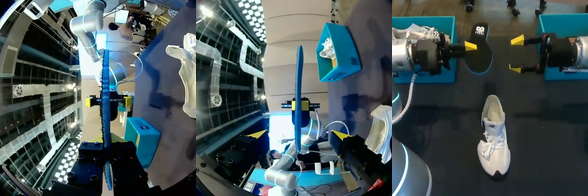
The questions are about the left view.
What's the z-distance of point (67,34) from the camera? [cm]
approximately 506.0 centimeters
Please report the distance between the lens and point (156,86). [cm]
approximately 47.2 centimeters
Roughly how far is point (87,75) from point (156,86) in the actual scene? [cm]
approximately 207.6 centimeters
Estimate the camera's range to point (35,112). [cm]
approximately 367.5 centimeters
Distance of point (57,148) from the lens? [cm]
approximately 486.2 centimeters
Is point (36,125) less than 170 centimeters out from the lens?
no
